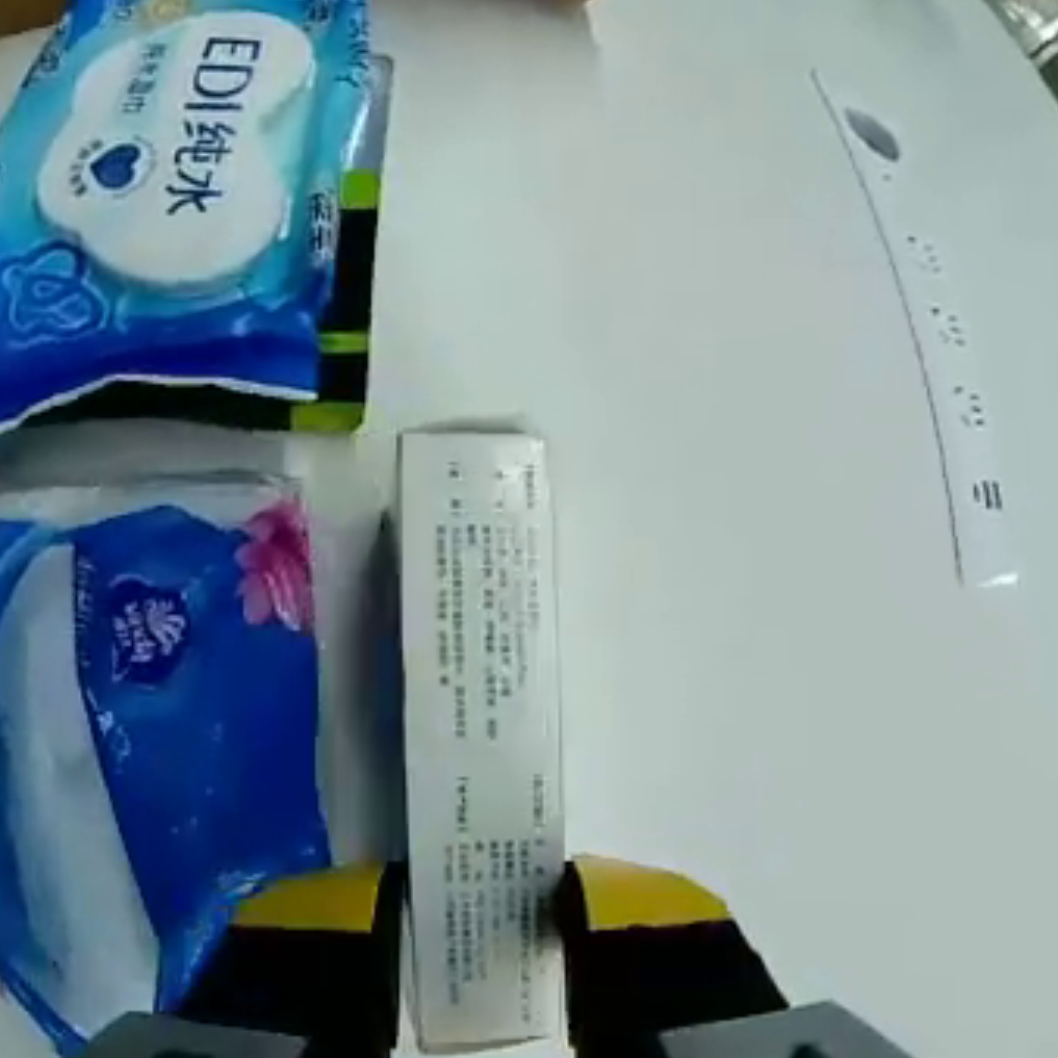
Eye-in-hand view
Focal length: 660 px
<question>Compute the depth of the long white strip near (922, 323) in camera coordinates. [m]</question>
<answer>0.237 m</answer>
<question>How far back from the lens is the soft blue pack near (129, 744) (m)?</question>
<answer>0.098 m</answer>
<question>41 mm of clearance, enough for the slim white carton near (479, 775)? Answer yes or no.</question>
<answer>Yes</answer>
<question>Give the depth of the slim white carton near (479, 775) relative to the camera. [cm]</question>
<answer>10.9 cm</answer>
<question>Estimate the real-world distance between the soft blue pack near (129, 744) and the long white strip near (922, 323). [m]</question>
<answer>0.331 m</answer>
